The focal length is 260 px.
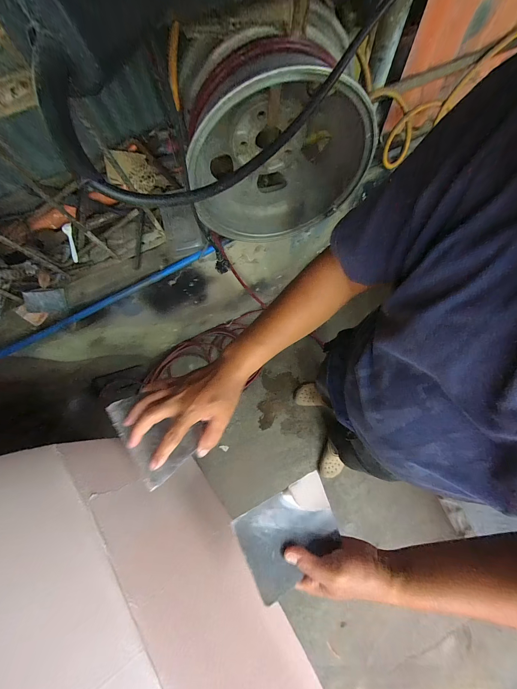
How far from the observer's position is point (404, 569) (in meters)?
0.316

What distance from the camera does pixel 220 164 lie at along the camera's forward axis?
0.642 m

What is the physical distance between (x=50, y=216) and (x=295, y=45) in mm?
777

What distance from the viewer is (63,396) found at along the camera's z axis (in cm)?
140.0

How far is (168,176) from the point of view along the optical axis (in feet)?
2.543

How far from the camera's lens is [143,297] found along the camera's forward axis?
3.062 ft

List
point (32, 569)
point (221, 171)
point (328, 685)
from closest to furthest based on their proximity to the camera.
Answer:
1. point (32, 569)
2. point (221, 171)
3. point (328, 685)

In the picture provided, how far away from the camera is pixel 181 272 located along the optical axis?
0.874m

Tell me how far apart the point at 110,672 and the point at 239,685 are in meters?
0.156

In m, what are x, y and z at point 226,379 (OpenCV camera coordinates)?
(-0.045, 0.052, 0.381)

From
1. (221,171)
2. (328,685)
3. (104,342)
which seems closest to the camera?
(221,171)

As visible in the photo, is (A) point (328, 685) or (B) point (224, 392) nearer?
(B) point (224, 392)

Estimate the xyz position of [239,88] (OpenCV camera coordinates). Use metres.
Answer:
(-0.026, -0.365, 0.390)

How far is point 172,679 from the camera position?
25.7 centimetres

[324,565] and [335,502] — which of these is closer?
[324,565]

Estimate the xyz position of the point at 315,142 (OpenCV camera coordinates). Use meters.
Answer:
(0.137, -0.475, 0.633)

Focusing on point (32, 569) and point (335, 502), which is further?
point (335, 502)

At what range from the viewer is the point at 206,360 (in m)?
1.543

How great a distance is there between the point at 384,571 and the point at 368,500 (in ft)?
4.187

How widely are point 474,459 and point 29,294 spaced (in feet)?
3.393

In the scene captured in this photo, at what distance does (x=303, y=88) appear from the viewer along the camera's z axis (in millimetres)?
477

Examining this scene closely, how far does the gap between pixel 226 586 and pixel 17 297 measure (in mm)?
909

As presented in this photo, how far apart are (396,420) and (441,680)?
2.116m
